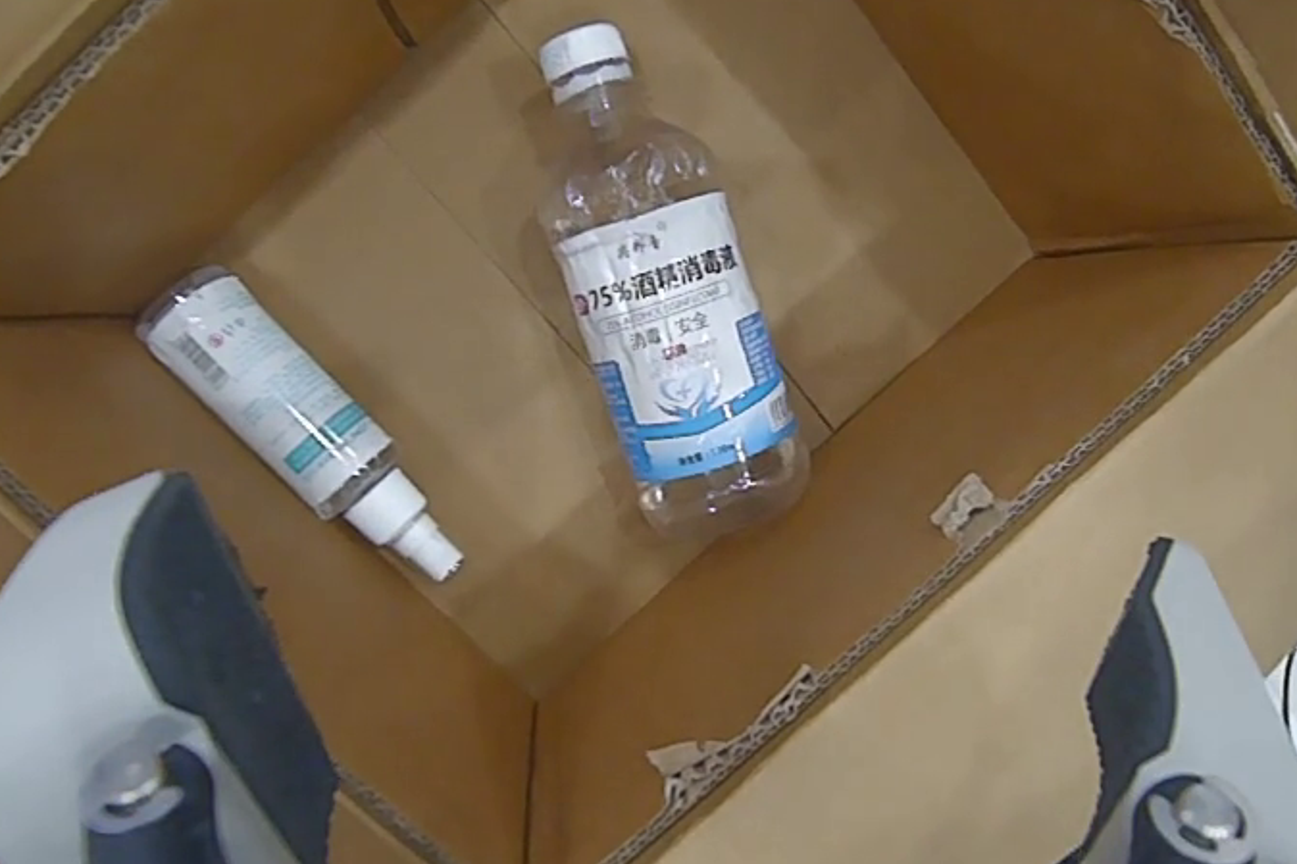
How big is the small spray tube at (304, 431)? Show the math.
Actual size ≈ 14.1 cm
Endpoints: (171, 291), (447, 581)
Size in pixels = sqrt((447 - 171)^2 + (581 - 291)^2) = 400 px
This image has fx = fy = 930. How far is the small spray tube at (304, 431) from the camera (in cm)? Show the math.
Distance from the camera = focal length * actual size / size in pixels = 930 * 14.1 / 400 = 32.8 cm
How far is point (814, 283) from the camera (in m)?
0.38
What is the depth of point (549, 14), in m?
0.35
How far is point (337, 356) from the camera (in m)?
0.36
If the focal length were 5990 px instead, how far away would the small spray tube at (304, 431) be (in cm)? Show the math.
Distance from the camera = focal length * actual size / size in pixels = 5990 * 14.1 / 400 = 211.1 cm
